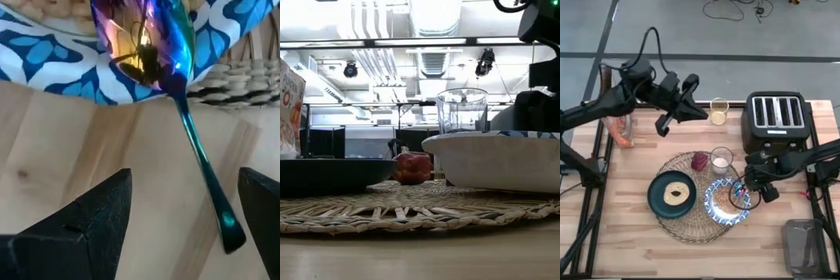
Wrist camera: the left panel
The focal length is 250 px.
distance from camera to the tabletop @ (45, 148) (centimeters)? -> 14 centimeters, roughly.
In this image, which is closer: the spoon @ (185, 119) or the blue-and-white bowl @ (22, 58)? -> the blue-and-white bowl
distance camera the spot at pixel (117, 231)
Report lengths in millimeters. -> Roughly 83 millimeters.
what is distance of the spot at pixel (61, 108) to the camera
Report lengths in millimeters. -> 136 millimeters, roughly.
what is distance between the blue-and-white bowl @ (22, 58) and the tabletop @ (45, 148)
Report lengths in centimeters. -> ~5 centimeters
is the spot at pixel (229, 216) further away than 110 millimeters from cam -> Yep.
